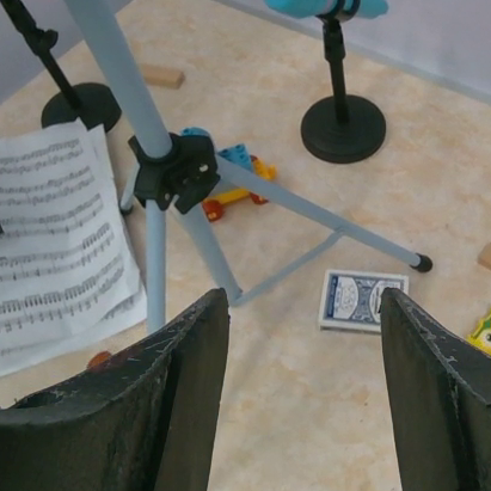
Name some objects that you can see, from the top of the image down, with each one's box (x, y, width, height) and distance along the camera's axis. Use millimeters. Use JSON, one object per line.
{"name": "wooden block", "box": [140, 63, 45, 27], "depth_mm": 762}
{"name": "black round stand", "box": [41, 82, 81, 49], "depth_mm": 725}
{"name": "black round stand", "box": [301, 96, 85, 68], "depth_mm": 664}
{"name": "colorful toy vehicle", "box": [182, 128, 95, 94], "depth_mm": 621}
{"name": "yellow toy", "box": [202, 155, 74, 67], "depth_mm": 618}

